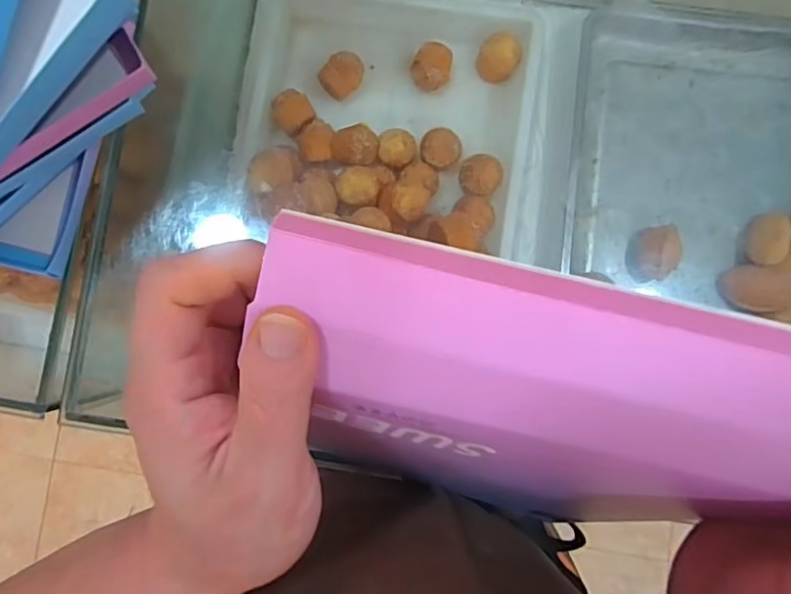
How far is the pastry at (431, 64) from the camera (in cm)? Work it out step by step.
Edges: (431, 41), (431, 93)
True size ≈ 7.4 cm
Size in the image = 93 - 41 = 52 px
Focal length ≈ 550 px
Depth = focal length * true size / size in the image = 550 * 7.4 / 52 = 78.3 cm
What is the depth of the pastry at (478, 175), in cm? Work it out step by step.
Edges: (458, 175), (503, 175)
True size ≈ 6.3 cm
Size in the image = 503 - 458 = 45 px
Depth = focal length * true size / size in the image = 550 * 6.3 / 45 = 77.0 cm
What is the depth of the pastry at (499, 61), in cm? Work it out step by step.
Edges: (499, 31), (499, 85)
True size ≈ 7.6 cm
Size in the image = 85 - 31 = 54 px
Depth = focal length * true size / size in the image = 550 * 7.6 / 54 = 77.4 cm
